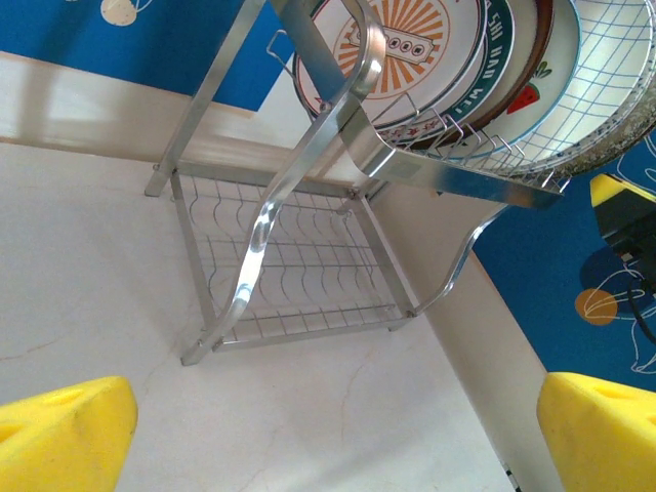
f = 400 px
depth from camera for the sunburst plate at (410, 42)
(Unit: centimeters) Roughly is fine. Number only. 36
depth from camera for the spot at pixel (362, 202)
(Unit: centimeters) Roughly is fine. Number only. 81
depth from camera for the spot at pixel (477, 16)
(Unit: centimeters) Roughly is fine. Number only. 33
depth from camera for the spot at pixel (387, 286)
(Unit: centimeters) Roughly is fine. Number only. 74
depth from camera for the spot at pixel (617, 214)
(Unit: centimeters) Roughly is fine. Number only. 43
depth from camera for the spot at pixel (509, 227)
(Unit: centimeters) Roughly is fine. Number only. 77
